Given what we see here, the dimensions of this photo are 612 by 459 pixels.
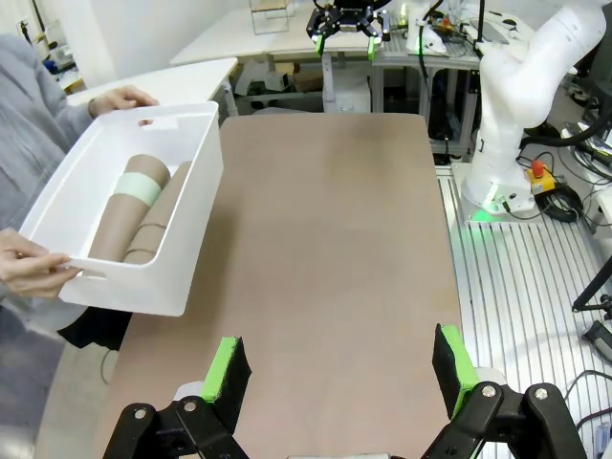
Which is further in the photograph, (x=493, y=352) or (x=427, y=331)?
(x=493, y=352)

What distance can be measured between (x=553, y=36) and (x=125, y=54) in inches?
79.02

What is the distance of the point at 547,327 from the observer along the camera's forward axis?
0.63 m

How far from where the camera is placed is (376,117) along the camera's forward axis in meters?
0.96

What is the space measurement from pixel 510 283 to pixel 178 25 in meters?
2.62

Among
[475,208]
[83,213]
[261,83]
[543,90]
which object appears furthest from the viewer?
[261,83]

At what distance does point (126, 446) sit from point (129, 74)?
2.13m

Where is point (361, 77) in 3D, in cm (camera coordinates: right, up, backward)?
(37.2, 108.9, -219.5)

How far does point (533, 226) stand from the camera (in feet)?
2.64

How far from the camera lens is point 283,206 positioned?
0.76 m

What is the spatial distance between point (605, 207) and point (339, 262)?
76.5 cm

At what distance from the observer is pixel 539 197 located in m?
0.85

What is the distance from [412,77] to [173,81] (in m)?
1.89

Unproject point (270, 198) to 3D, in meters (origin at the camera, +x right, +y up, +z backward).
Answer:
(-0.085, 0.087, -0.778)

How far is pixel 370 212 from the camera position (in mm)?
716

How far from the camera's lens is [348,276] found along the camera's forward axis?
2.030ft

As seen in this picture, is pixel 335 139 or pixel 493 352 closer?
pixel 493 352

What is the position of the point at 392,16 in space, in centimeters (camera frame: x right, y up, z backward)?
(61.7, 160.1, -212.3)

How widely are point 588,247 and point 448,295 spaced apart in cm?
55.5

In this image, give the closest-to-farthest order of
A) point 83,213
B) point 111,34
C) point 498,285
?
point 83,213 < point 498,285 < point 111,34

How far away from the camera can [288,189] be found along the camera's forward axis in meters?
0.79

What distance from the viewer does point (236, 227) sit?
0.73m

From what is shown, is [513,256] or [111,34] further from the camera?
[111,34]
